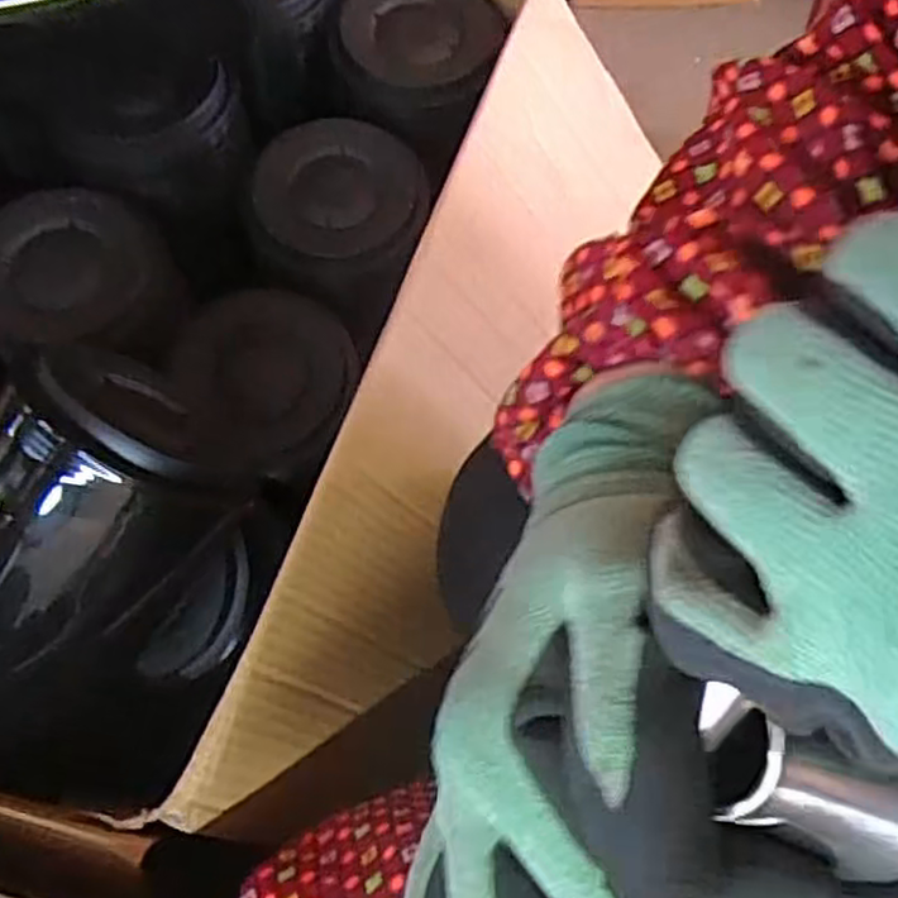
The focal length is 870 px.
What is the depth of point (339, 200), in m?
0.57
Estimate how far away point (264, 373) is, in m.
0.54
